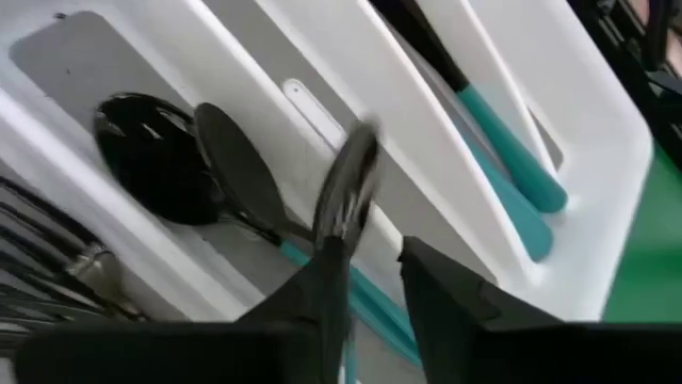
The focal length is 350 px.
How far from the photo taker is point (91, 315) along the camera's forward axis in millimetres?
112

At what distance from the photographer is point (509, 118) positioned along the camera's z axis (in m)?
0.209

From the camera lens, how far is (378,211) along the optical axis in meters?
0.165

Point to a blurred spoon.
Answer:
(352, 186)

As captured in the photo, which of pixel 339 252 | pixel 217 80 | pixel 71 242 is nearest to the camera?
pixel 339 252

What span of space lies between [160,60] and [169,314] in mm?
98

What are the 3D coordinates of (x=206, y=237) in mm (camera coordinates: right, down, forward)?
(-54, 16, 134)

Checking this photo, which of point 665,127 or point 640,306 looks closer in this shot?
point 640,306

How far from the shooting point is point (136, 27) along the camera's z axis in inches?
5.27

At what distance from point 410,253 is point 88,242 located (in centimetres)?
10.8

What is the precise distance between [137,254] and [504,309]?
121 mm

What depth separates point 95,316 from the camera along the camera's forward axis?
11.2 centimetres

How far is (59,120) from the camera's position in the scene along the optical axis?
0.116 metres

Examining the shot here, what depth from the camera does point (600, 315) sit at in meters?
0.164

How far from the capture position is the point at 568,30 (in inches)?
8.62

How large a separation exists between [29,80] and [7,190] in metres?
0.037

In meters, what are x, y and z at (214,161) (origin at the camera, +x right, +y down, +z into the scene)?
(-0.040, -0.011, 0.108)

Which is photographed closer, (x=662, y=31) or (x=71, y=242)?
(x=71, y=242)
